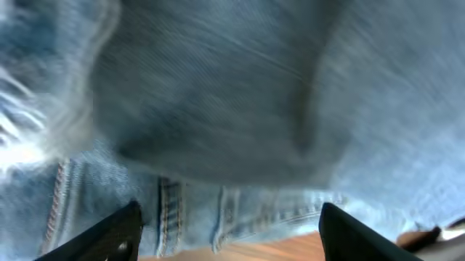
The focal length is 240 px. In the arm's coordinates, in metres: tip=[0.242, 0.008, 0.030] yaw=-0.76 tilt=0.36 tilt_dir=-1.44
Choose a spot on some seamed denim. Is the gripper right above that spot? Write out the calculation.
Seamed denim: at (240, 109)
Going straight down, the gripper lands at: (216, 168)
Error right in the picture ≈ 0.014 m
Error up in the picture ≈ 0.026 m
Picture right, in the arm's axes = (cos(yaw), sin(yaw)) = (cos(-0.76), sin(-0.76)) = (0.725, -0.689)
Picture up, in the arm's axes = (-sin(yaw), cos(yaw)) = (0.689, 0.725)
Move = error right × picture right + error up × picture up = 0.014 × (0.725, -0.689) + 0.026 × (0.689, 0.725) = (0.028, 0.009) m
Goal = tip + move = (0.242, 0.008) + (0.028, 0.009) = (0.270, 0.017) m
Distance to move = √(0.028² + 0.009²) = 0.029 m
Lined up (within 0.02 m)? 0.029 ≥ 0.02, so no
